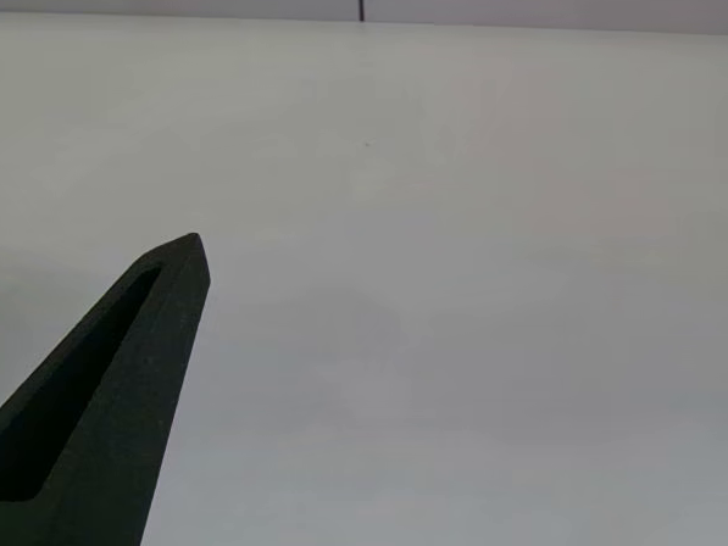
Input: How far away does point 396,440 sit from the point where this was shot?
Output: 36.1cm.
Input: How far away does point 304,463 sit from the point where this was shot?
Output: 34.9cm.
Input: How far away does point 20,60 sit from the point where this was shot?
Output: 64.9cm.
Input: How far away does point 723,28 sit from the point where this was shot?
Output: 66.6cm.
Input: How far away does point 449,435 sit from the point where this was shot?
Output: 36.3cm.
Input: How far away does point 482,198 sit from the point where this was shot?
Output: 50.6cm.
